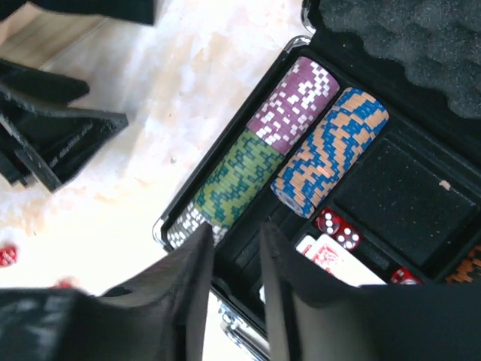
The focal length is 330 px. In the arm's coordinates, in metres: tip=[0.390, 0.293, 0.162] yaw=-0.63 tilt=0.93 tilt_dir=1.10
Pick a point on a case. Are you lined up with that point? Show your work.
Case: pixel (433, 159)
Going straight down, the gripper lands at: (271, 214)
Gap right in the image ≈ 0.123 m
Gap up in the image ≈ 0.042 m
Image right, in the arm's axes = (cos(yaw), sin(yaw)) = (cos(-0.63), sin(-0.63)) = (0.808, -0.589)
Image up, in the arm's axes = (-sin(yaw), cos(yaw)) = (0.589, 0.808)
Move = gap right × image right + gap up × image up = 0.123 × (0.808, -0.589) + 0.042 × (0.589, 0.808) = (0.124, -0.039) m
Target = tip + move = (0.390, 0.293) + (0.124, -0.039) = (0.514, 0.254) m
Distance to move = √(0.124² + (-0.039)²) = 0.130 m
Lined up (within 0.02 m)? 0.130 ≥ 0.02, so no
